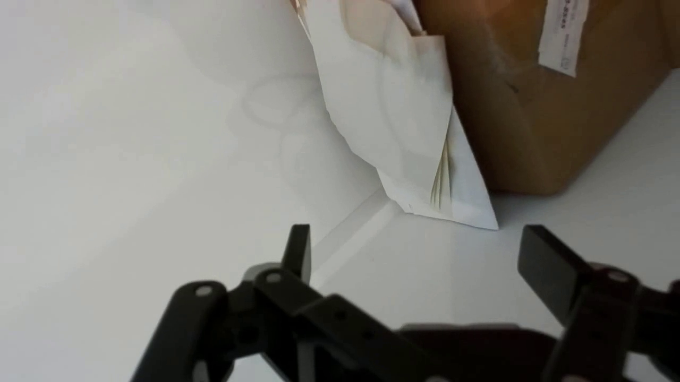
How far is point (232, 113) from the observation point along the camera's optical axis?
413mm

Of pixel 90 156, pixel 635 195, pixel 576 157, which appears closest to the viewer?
pixel 635 195

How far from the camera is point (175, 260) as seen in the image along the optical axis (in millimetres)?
409

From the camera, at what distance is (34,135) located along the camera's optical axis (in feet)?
1.15

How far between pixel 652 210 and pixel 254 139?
0.35 m

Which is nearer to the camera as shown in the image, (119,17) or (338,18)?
(338,18)

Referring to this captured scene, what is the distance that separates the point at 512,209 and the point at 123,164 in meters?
0.36

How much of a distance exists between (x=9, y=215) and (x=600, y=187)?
484 mm

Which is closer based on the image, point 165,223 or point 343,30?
point 343,30

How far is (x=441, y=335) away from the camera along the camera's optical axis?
0.304 feet

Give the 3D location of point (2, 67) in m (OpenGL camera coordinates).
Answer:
(-0.292, 0.109, -0.335)

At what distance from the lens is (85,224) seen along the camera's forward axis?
0.37 meters

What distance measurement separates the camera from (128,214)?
0.39m

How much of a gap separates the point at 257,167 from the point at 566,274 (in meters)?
0.35

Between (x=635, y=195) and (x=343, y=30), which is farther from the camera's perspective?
(x=343, y=30)

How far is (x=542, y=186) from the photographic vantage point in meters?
0.29

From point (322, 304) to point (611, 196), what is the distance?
25.3cm

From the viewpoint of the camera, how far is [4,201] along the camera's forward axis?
1.132 feet

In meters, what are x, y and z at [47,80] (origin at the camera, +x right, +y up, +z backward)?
(-0.265, 0.102, -0.351)

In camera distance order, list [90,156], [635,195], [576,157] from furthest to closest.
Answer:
1. [90,156]
2. [576,157]
3. [635,195]

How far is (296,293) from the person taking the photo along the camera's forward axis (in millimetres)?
107

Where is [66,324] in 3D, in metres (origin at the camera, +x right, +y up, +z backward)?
(-0.265, -0.126, -0.375)

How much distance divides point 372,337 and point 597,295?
0.06 metres
